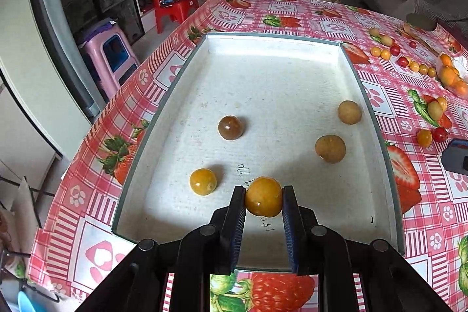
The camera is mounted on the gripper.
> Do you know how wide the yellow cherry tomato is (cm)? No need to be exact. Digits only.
2
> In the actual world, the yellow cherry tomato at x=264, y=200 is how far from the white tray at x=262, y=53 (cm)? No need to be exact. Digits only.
25
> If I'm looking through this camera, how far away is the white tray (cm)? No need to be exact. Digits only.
29
